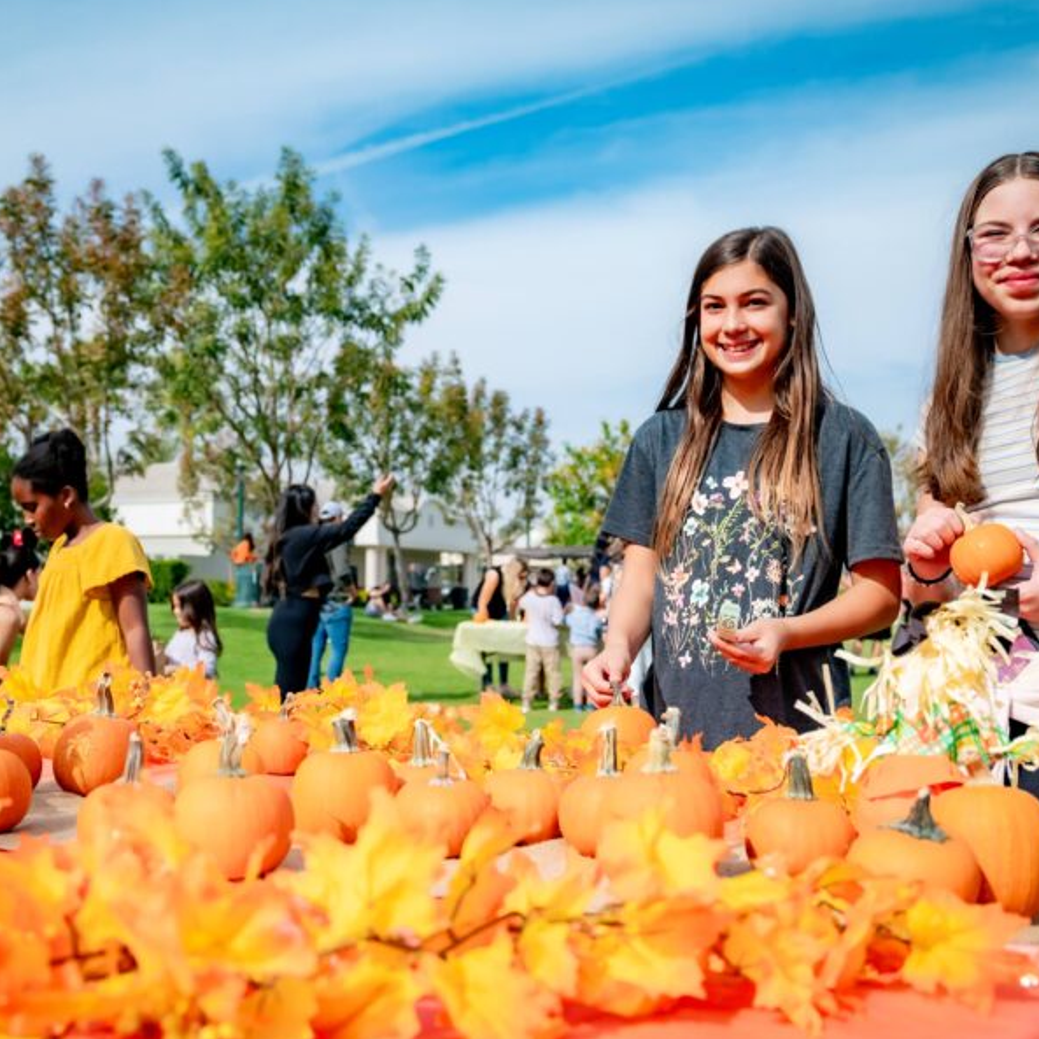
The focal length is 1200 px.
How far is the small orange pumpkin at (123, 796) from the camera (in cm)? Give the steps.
Edge pixels: (144, 745), (76, 839)
True span ≈ 10.8 cm
Span in the image = √((144 - 76)² + (839 - 745)²) = 116 px
Distance = focal length × true span / span in the image = 1200 × 10.8 / 116 = 111.7 cm
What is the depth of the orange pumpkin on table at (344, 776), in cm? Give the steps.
Edge pixels: (372, 751), (297, 839)
True span ≈ 19.0 cm
Span in the image = √((372 - 297)² + (839 - 751)²) = 116 px
Distance = focal length × true span / span in the image = 1200 × 19.0 / 116 = 196.6 cm
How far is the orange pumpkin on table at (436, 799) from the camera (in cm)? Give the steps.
Edge pixels: (409, 763), (476, 825)
True span ≈ 13.7 cm
Span in the image = √((476 - 409)² + (825 - 763)²) = 91 px
Distance = focal length × true span / span in the image = 1200 × 13.7 / 91 = 180.7 cm
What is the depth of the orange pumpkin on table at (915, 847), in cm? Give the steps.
Edge pixels: (909, 808), (977, 902)
True span ≈ 13.9 cm
Span in the image = √((977 - 909)² + (902 - 808)²) = 116 px
Distance = focal length × true span / span in the image = 1200 × 13.9 / 116 = 143.8 cm
